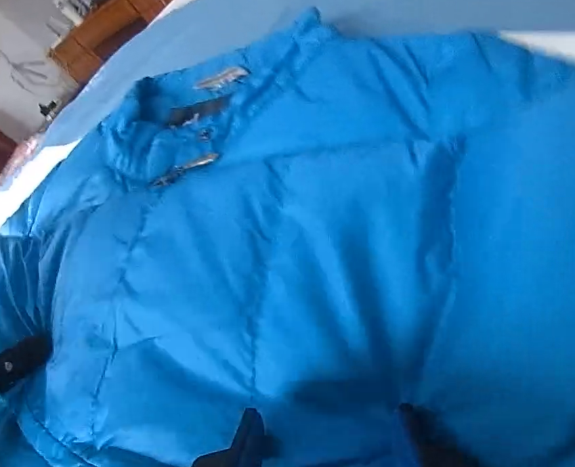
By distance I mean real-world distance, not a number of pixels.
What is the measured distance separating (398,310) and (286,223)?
5.2 cm

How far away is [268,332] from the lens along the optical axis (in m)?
0.13

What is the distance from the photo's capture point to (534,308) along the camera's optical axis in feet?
0.30

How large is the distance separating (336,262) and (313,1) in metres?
0.30

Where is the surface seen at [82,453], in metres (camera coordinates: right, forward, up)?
(-0.087, 0.139, -0.084)

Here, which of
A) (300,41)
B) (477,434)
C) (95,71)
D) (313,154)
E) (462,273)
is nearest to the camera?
(477,434)

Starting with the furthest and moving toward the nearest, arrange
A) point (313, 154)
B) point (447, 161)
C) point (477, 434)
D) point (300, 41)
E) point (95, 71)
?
1. point (95, 71)
2. point (300, 41)
3. point (313, 154)
4. point (447, 161)
5. point (477, 434)

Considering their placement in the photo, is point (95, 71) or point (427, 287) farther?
point (95, 71)

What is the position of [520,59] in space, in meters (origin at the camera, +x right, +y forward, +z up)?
(0.097, 0.152, 0.081)

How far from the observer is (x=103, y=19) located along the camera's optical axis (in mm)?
2160

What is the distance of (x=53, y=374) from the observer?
0.17 m

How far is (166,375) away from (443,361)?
9.3 centimetres

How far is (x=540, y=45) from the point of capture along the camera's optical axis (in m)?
0.18

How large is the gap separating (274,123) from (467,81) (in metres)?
0.10

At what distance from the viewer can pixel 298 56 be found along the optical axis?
0.774ft

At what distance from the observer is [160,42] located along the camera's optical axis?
0.48 m

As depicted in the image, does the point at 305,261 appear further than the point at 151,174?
No

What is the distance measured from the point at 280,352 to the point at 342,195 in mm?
56

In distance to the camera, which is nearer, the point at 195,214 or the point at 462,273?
the point at 462,273

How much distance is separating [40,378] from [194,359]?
12.1 centimetres

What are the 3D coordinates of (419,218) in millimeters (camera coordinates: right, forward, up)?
(40, 125, 5)

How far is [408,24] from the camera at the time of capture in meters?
0.24

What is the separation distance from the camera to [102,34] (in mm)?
2259
